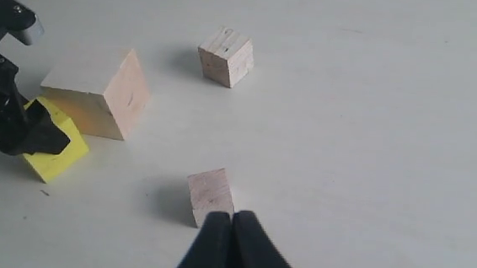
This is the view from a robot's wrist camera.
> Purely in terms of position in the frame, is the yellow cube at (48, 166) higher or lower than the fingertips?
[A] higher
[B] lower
[A] higher
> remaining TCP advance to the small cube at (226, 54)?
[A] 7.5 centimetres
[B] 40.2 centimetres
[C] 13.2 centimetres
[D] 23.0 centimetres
[B] 40.2 centimetres
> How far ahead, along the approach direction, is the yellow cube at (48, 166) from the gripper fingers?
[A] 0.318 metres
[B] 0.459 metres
[A] 0.318 metres
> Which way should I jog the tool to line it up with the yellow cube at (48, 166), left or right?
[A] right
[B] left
[B] left
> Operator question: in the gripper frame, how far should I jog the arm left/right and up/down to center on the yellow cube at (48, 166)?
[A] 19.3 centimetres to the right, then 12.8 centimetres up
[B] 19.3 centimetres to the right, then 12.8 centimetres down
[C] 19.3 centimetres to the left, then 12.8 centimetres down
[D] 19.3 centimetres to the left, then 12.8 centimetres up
[C] 19.3 centimetres to the left, then 12.8 centimetres down
